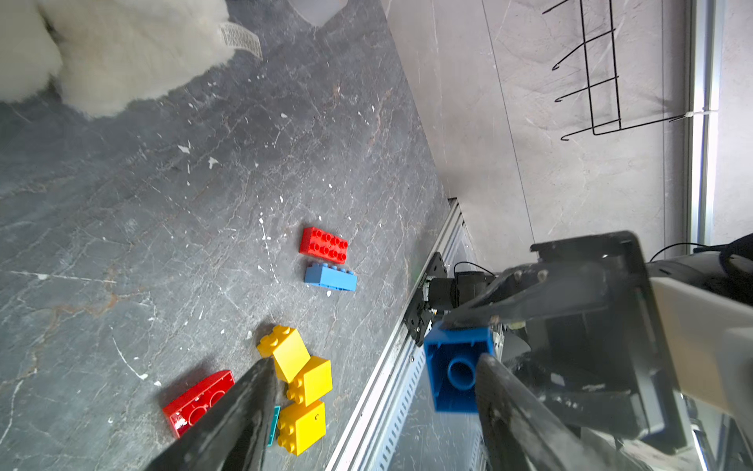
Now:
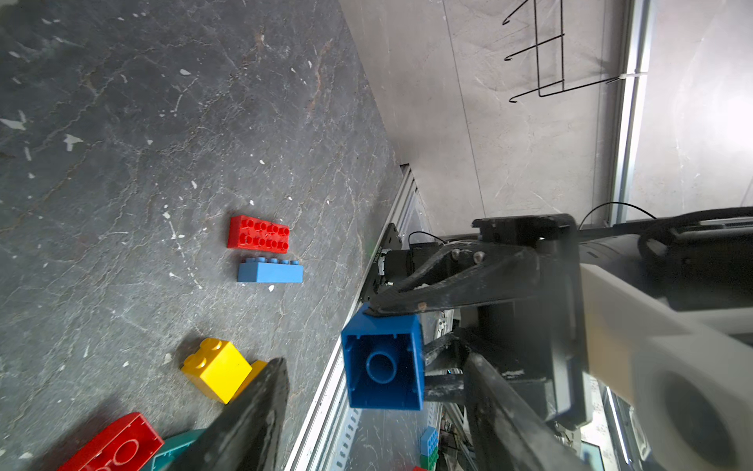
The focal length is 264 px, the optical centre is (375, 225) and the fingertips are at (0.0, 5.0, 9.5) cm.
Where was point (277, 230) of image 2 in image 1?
[338, 243]
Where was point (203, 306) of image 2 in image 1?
[278, 298]
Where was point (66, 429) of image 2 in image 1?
[182, 371]
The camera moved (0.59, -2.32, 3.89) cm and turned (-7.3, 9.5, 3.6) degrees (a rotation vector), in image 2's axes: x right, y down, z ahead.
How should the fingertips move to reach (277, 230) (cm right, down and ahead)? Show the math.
Match in image 1: (338, 243)
Lens distortion: small, but non-square pixels can throw off triangulation
Depth by eye ≈ 30.5 cm
Right of the camera = (x - centre x) · depth / focal length = (277 - 375) · 30.5 / 264 = -11.3 cm
Down from the camera = (y - centre y) · depth / focal length = (230 - 225) · 30.5 / 264 = 0.6 cm
Offset = (right, down, depth) - fingertips = (-11.3, 0.6, 30.5) - (0.0, 5.0, 9.5) = (-11.3, -4.4, 21.0) cm
Between the fingers? no
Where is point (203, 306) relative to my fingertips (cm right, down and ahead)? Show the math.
Match in image 1: (278, 298)
Lens distortion: small
Without the rotation = (278, 298) rotated by (7.3, -9.5, -3.6) degrees = (233, 275)
Disparity in y = 275 - 306 = -31 px
Pixels from centre = 275 - 225 = 50 px
Depth = (focal length · move down - pixels from centre · move ahead) / disparity = (264 · (-2.32) - 50 · 3.89) / (-31) = (-612.48 - 194.5) / (-31) = -806.98 / (-31) = 26.0 cm
Right of the camera ≈ -17.0 cm
Down from the camera ≈ 7.6 cm
Offset = (right, down, depth) - fingertips = (-17.0, 7.6, 26.0) - (0.0, 5.0, 9.5) = (-17.0, 2.6, 16.5) cm
Between the fingers? no
